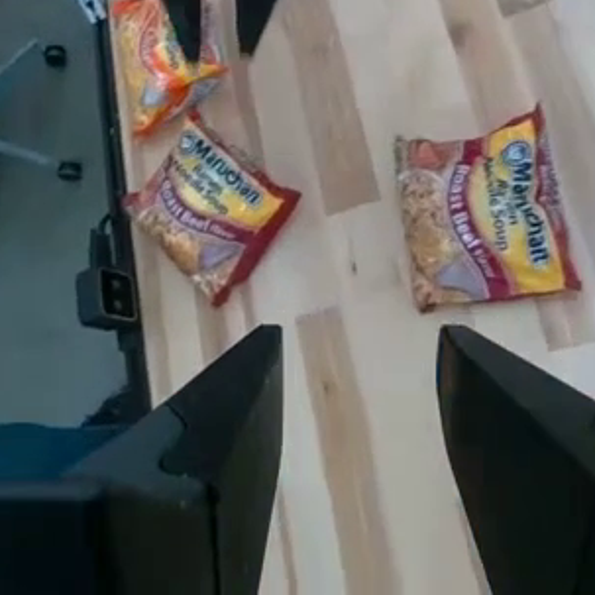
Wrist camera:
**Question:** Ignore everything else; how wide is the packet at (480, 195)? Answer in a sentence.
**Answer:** The packet at (480, 195) has a width of 10.8 cm.

